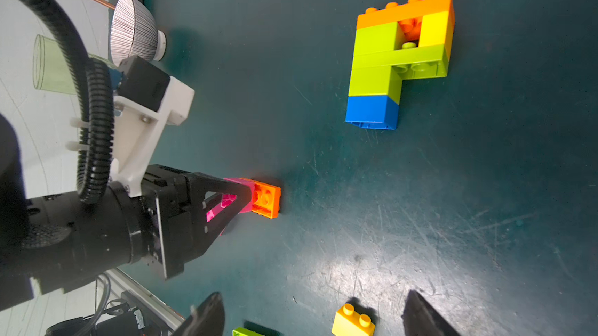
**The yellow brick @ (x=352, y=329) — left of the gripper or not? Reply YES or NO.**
NO

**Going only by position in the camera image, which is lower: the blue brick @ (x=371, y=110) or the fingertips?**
the fingertips

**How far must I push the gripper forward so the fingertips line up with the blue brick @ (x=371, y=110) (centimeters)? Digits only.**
11.7

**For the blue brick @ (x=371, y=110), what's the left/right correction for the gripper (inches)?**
right: 1.8

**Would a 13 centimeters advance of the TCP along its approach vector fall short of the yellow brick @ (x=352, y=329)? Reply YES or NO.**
NO

